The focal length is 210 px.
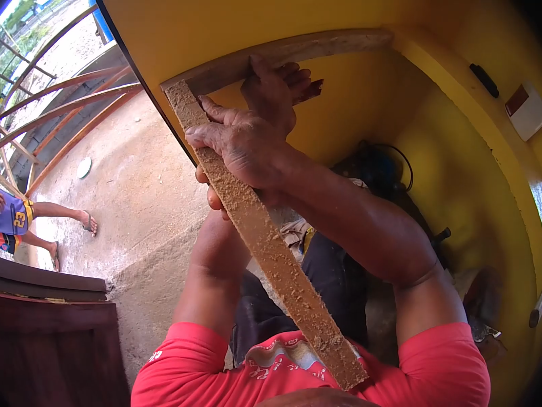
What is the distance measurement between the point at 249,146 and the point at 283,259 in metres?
0.089

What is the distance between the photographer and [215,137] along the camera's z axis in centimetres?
16.0

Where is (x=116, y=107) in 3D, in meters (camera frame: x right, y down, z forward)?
(-1.081, -0.689, 1.056)

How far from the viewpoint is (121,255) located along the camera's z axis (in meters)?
0.866

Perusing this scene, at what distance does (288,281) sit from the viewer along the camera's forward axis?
153mm

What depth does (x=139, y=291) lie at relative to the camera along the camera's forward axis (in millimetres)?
750

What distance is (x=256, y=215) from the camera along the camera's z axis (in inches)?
6.49

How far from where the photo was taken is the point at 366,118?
803 mm

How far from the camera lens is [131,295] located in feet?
2.415

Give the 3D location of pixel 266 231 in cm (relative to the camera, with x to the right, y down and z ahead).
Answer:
(-0.3, 2.2, 16.2)

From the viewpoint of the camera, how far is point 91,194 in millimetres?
1021

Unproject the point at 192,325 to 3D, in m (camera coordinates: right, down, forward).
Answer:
(-0.085, 0.135, 0.189)

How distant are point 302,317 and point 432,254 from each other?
176 mm

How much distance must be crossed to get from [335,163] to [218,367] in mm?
902

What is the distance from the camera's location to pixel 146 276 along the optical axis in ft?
2.567
